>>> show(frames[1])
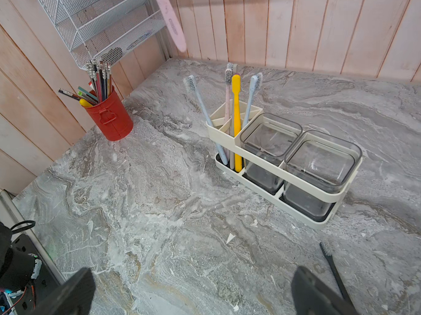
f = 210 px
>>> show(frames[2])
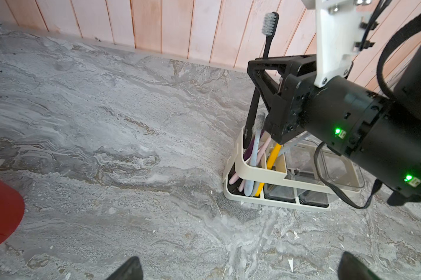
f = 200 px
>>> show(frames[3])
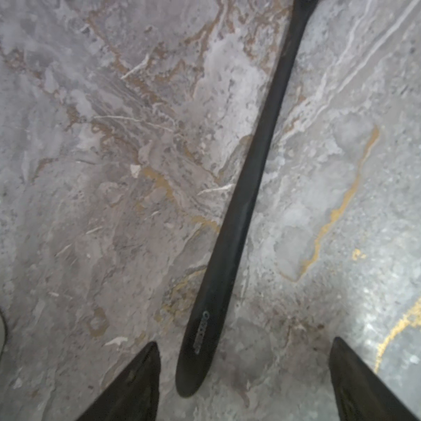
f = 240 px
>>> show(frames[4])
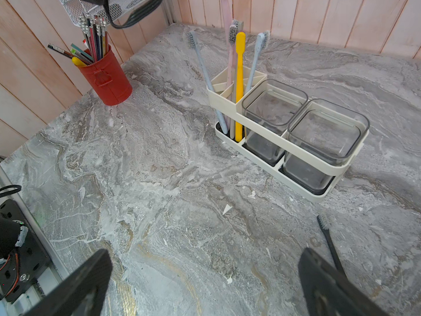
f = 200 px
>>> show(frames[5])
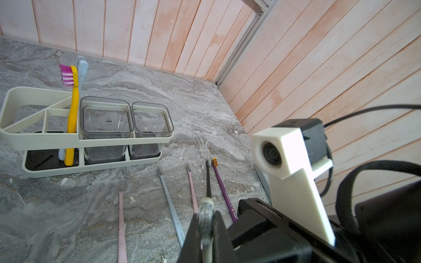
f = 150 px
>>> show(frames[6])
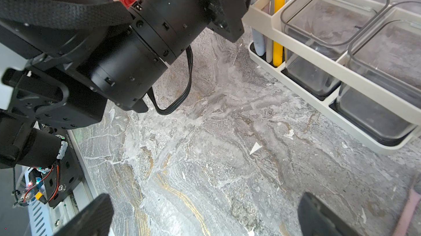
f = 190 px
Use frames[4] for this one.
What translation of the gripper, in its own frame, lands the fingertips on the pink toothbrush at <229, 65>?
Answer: 35 mm to the right, 61 mm up and 266 mm forward in the gripper frame.
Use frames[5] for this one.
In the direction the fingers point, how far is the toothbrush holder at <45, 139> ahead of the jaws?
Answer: I'd say 107 mm.
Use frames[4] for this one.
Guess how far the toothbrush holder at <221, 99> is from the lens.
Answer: It's about 324 mm away.
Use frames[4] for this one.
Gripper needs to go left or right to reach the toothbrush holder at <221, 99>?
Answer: From what I can see, right.
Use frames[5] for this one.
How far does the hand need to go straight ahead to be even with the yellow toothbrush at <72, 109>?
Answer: Approx. 135 mm.
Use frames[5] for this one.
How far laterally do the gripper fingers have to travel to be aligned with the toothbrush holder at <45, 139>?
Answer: Maybe 211 mm to the left.
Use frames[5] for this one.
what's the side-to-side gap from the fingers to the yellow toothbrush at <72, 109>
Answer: Looks like 185 mm to the left.
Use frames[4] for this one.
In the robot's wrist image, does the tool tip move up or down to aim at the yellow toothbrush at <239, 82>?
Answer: Move up in the image.
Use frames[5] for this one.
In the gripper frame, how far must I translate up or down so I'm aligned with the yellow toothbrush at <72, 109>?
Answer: Jog 25 mm up.
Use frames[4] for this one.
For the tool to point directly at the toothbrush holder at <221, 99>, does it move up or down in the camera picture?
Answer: Up in the wrist-cam view.
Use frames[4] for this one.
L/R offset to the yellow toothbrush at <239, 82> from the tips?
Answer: That's 50 mm to the right.
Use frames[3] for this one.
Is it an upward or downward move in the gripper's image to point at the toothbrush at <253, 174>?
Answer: Up from the camera's view.
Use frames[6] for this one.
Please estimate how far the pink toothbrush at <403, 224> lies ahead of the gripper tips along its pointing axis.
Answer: Approx. 55 mm.
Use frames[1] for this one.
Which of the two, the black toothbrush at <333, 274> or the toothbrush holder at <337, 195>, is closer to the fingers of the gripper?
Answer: Nearer: the toothbrush holder
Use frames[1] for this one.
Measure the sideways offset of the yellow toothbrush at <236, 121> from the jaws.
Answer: For the yellow toothbrush at <236, 121>: 68 mm to the right.
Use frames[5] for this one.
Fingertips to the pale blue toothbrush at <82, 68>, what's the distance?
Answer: approx 223 mm
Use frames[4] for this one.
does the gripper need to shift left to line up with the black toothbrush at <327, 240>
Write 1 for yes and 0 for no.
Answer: 0
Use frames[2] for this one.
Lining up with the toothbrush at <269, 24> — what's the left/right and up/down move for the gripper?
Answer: Slide 29 mm to the right and 103 mm up.
